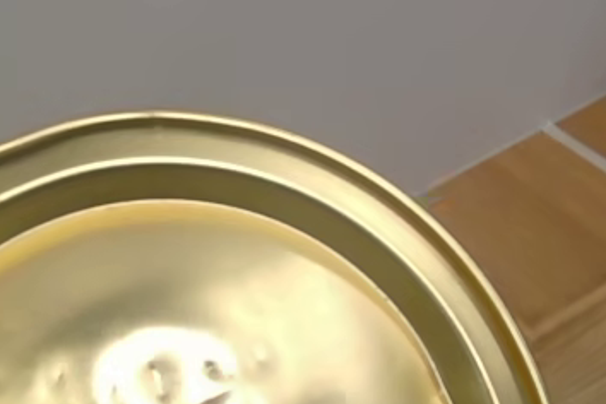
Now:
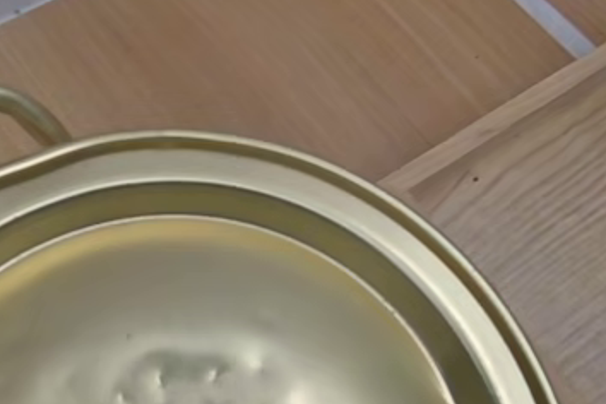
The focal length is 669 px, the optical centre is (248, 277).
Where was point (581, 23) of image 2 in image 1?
[522, 315]
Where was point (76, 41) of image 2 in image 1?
hidden
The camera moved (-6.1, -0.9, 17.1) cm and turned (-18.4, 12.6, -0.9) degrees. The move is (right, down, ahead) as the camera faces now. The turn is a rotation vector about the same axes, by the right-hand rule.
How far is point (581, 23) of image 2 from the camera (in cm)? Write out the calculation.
Same point in image 1: (522, 315)
Lens distortion: small
Without the rotation = (522, 315) rotated by (18.4, -12.6, 0.9) degrees = (368, 103)
Parallax in x = 368 - 581 = -213 px
Pixels from centre = 368 - 248 = 120 px
Depth = (focal length · move right - pixels from centre · move ahead) / parallax = (669 · (-6.1) - 120 · 17.1) / (-213) = (-4080.9 - 2052) / (-213) = -6132.9 / (-213) = 28.8 cm
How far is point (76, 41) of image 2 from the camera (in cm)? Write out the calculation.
Same point in image 1: hidden, so can't triangulate
Estimated depth ≈ 26.6 cm
